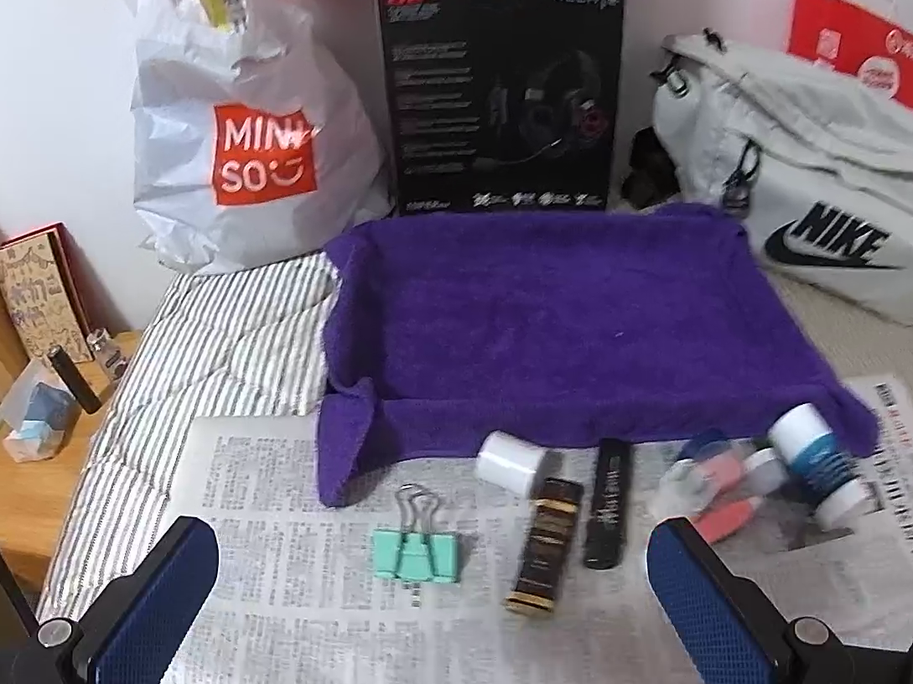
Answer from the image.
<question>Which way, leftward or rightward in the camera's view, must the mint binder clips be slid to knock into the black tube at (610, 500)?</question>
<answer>rightward</answer>
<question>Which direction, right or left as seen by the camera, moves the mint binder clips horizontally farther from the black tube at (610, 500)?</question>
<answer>left</answer>
